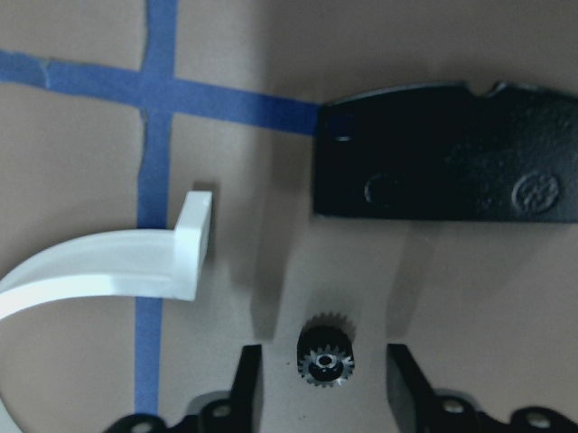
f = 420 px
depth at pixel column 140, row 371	18cm
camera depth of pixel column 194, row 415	11cm
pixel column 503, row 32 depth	12cm
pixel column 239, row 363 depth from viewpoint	14cm
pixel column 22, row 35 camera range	12cm
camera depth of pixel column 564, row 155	13cm
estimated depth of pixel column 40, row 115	13cm
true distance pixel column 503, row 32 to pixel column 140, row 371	18cm
